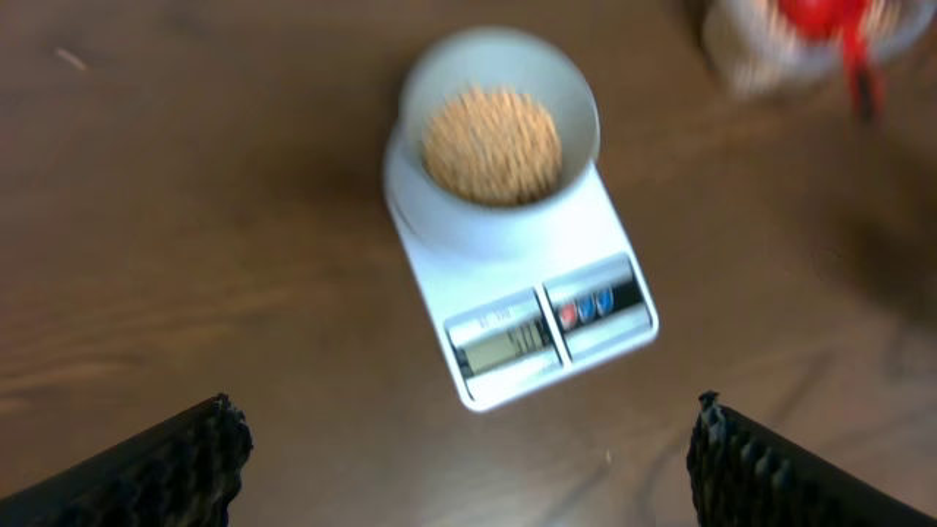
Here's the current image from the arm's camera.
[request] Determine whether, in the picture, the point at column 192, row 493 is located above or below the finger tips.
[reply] In the picture, the point at column 192, row 493 is below the finger tips.
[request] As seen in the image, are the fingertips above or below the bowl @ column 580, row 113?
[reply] The fingertips appear below the bowl @ column 580, row 113 in the image.
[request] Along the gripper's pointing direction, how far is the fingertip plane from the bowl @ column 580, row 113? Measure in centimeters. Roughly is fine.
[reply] Approximately 24 cm.
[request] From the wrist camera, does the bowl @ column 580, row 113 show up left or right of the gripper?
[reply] That's right.
